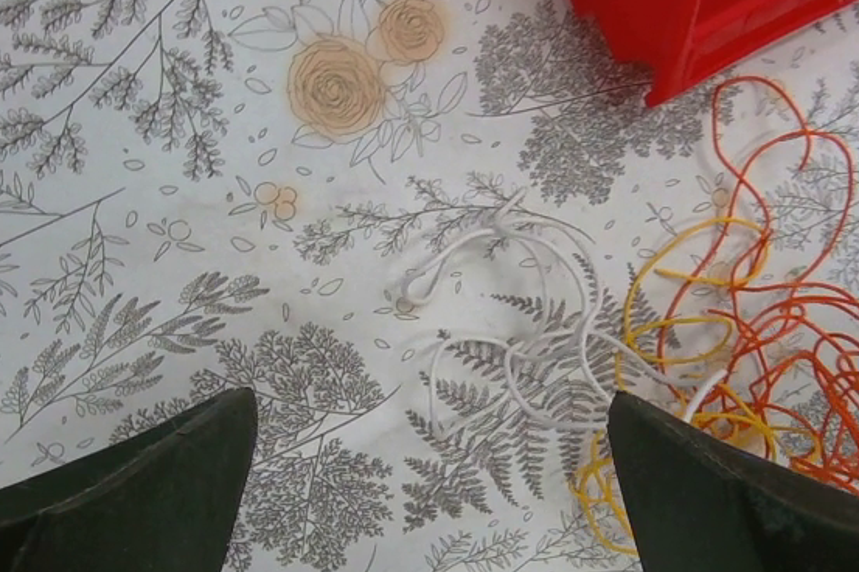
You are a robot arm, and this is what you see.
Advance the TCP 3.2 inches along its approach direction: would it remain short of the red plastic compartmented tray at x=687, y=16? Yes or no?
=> Yes.
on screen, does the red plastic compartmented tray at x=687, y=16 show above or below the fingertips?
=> In the picture, the red plastic compartmented tray at x=687, y=16 is above the fingertips.
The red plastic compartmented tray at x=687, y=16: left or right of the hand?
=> Pretty sure it's right.
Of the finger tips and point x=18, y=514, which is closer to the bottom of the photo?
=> Point x=18, y=514 is nearer the bottom of the photo than the finger tips.
